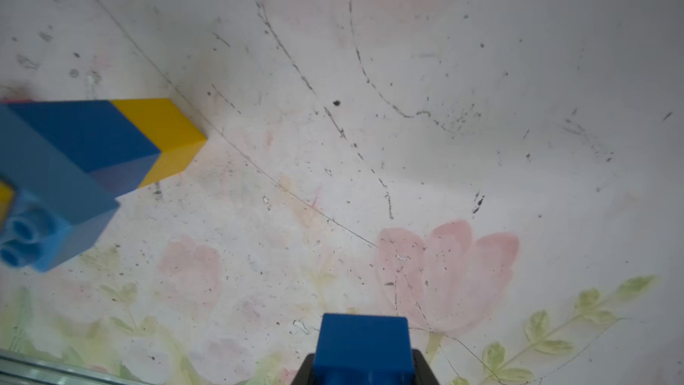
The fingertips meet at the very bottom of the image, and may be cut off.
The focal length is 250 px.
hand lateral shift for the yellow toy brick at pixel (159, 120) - 12 cm left
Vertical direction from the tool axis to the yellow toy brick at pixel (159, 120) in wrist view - Up
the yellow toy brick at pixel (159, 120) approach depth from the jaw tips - 9 cm
